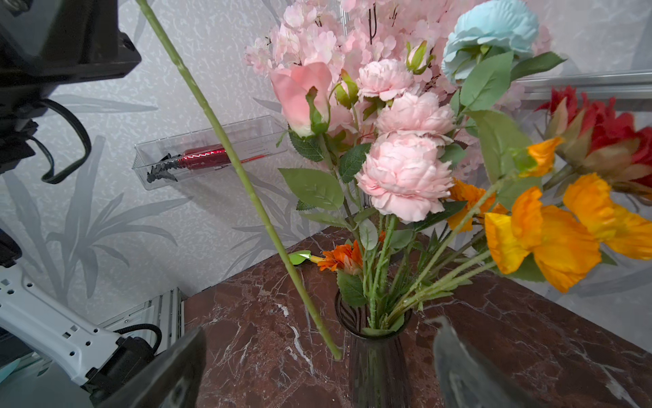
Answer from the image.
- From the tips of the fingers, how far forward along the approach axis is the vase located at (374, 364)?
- 12.2 cm
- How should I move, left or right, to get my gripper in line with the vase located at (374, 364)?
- right
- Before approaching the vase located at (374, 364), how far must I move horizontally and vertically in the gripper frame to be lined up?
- right: 7.2 cm / down: 22.2 cm
